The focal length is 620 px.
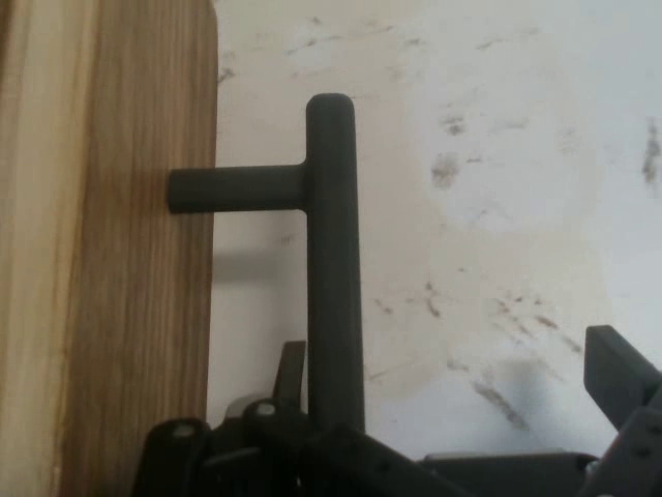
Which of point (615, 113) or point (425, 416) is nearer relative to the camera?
point (425, 416)

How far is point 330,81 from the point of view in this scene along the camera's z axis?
26.8 centimetres

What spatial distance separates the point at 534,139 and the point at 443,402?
11.0 centimetres

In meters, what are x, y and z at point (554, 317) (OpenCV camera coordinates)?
(0.082, 0.026, 0.233)

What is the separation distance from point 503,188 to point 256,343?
11.4 cm

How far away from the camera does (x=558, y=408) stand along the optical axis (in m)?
0.224

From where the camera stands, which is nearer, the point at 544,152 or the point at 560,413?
the point at 560,413

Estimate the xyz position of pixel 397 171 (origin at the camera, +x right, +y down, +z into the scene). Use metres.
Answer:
(0.027, -0.031, 0.254)

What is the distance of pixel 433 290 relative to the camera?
0.239m

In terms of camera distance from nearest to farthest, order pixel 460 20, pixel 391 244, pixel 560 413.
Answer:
pixel 560 413
pixel 391 244
pixel 460 20

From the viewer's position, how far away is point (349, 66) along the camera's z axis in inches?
10.58

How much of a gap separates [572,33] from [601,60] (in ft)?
0.055

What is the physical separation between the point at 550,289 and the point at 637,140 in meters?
0.070

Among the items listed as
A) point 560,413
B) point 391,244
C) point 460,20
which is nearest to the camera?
point 560,413

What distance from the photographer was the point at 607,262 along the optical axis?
9.31 inches

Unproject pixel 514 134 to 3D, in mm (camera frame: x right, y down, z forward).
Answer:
(74, -46, 253)

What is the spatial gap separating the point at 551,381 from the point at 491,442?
0.031m

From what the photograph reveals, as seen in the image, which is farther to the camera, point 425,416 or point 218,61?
point 218,61

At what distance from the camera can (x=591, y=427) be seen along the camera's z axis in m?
0.221

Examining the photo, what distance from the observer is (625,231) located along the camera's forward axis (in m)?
0.239

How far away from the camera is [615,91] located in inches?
10.02

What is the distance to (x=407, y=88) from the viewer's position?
0.263 m

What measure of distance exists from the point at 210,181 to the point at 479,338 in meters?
0.117
